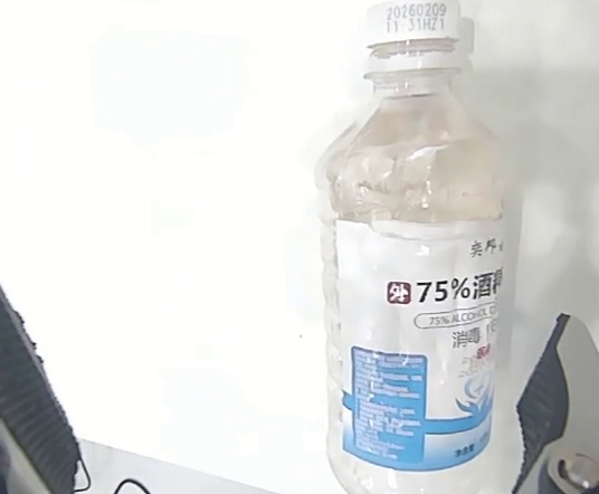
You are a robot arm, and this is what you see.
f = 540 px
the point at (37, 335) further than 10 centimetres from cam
yes
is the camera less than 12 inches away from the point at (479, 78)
yes
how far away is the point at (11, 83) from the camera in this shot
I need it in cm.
~24.9 centimetres
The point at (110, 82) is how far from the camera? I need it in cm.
~23.7 centimetres
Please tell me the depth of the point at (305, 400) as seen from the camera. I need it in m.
~0.264 metres
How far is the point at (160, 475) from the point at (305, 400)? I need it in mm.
~965 millimetres
